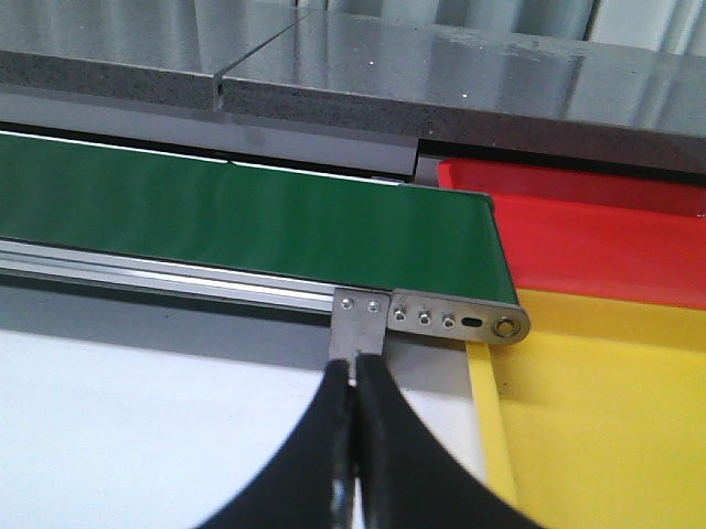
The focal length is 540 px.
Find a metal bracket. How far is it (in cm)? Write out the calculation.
Position in the image: (359, 316)
Edges: (331, 332), (384, 336)
Apparent size = √((384 - 331)² + (336 - 332)²) = 53 px
True size ≈ 3.2 cm
Distance = focal length · true size / apparent size = 540 · 3.2 / 53 = 32.6 cm
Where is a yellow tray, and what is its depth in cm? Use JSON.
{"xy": [591, 407], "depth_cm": 34.2}
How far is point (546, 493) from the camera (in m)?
0.288
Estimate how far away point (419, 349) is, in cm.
37.7
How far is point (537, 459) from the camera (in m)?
0.306
